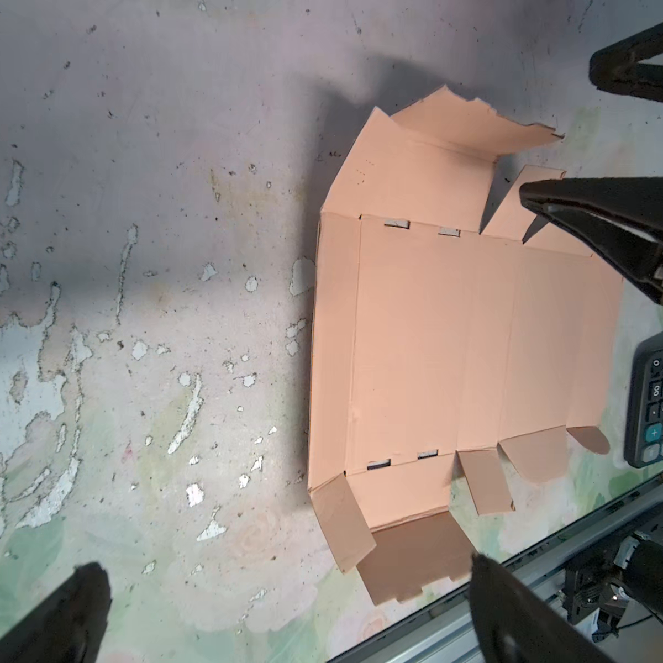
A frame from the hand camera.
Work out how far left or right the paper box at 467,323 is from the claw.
5.0 inches right
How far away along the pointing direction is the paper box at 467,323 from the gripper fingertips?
roughly 7.1 inches
